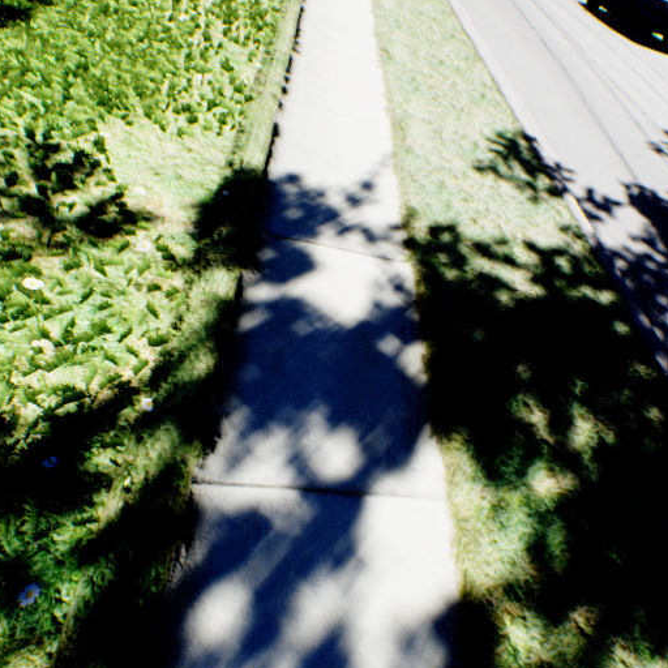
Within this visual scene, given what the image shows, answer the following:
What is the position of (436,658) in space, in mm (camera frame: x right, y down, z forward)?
(400, 1266, 1557)

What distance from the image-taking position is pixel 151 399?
202cm

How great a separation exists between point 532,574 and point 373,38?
7.34 m

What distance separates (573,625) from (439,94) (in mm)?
5953

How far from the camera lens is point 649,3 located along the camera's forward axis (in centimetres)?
1402

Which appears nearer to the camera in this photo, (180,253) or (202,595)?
(202,595)

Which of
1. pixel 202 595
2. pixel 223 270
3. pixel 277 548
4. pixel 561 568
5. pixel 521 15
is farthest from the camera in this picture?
pixel 521 15

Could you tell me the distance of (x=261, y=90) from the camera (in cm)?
447

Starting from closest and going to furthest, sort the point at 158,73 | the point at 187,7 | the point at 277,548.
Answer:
the point at 277,548 → the point at 158,73 → the point at 187,7

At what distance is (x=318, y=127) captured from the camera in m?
4.22

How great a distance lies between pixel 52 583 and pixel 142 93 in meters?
3.92

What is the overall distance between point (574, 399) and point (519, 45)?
9888 millimetres

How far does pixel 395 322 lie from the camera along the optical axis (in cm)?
270

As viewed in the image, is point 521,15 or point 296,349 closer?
point 296,349

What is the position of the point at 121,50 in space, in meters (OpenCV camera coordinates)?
(-2.10, -2.81, 4.37)

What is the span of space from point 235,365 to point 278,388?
0.26 m

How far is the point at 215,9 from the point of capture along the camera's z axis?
579cm

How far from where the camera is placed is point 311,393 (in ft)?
7.26

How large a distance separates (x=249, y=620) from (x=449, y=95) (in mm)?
6290

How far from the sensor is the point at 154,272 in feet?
8.67

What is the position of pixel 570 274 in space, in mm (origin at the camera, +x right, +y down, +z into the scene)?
(2056, -506, 3573)

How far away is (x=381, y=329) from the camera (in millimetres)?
2635

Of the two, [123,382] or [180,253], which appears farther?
[180,253]
